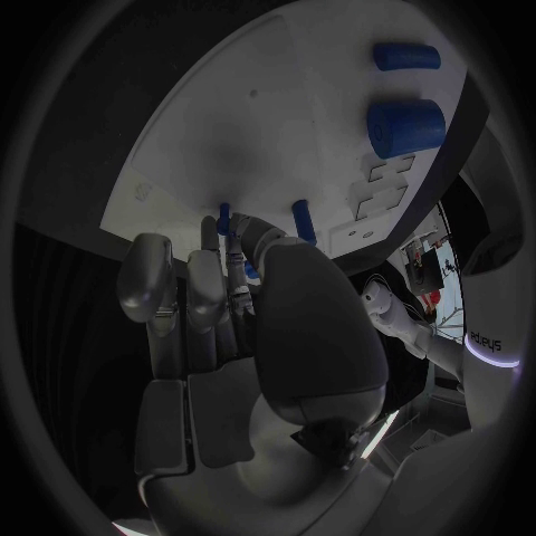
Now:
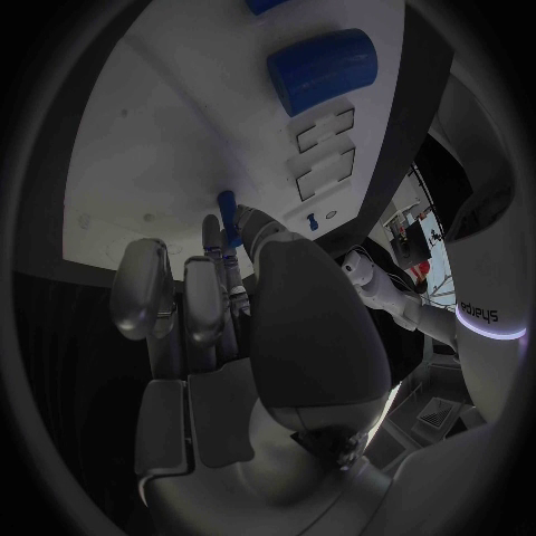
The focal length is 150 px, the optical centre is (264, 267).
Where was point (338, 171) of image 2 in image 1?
[388, 201]
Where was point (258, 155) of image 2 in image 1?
[334, 174]
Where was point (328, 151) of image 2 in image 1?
[388, 185]
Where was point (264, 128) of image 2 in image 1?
[346, 154]
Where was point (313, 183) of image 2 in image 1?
[368, 208]
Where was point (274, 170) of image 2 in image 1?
[339, 189]
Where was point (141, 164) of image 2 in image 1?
[242, 149]
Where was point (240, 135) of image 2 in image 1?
[328, 153]
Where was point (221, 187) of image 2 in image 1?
[300, 194]
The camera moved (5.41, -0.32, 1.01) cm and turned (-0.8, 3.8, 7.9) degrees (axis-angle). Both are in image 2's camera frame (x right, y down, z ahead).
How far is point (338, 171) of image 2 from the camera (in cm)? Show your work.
Match in image 1: (388, 201)
Lens distortion: too large to triangulate
Depth by eye ~ 13.9 cm
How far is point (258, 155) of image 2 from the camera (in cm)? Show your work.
Match in image 1: (334, 174)
Lens distortion: too large to triangulate
Depth by eye ~ 12.0 cm
